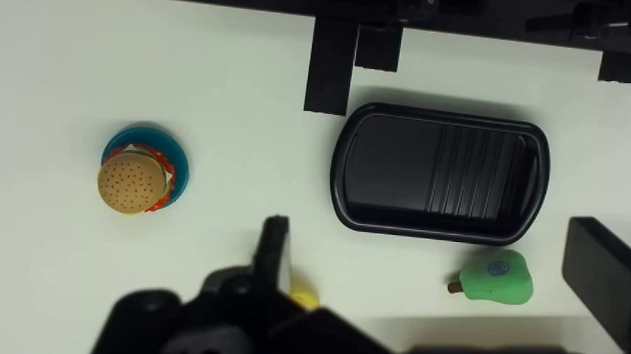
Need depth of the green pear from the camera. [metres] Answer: 0.605 m
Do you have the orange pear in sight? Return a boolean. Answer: False
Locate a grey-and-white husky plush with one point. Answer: I can't spot any grey-and-white husky plush.
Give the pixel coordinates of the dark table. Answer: This photo doesn't show any dark table.
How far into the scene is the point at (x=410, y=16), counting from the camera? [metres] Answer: 0.532 m
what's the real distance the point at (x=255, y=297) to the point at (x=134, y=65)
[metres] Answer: 0.525 m
